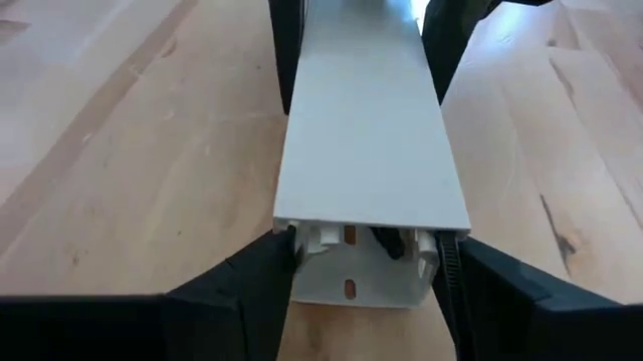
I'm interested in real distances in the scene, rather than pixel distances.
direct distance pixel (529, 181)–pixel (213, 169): 0.16 m
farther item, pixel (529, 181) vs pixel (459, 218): pixel (529, 181)
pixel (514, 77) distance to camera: 0.23 m
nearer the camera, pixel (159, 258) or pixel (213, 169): pixel (159, 258)
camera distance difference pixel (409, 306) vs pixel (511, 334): 0.06 m
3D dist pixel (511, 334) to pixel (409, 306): 0.06 m
